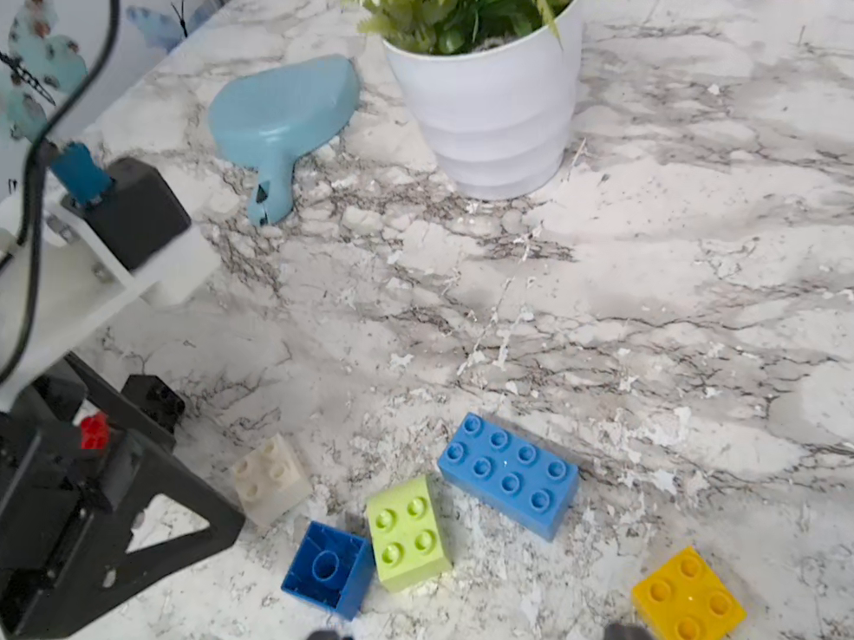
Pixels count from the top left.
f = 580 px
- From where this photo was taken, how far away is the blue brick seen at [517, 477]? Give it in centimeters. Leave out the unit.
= 28.0
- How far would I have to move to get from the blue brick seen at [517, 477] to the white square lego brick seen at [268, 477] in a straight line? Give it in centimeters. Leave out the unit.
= 13.6
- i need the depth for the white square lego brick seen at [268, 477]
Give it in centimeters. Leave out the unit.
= 31.4
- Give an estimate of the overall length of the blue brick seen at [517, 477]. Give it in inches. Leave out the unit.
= 2.5
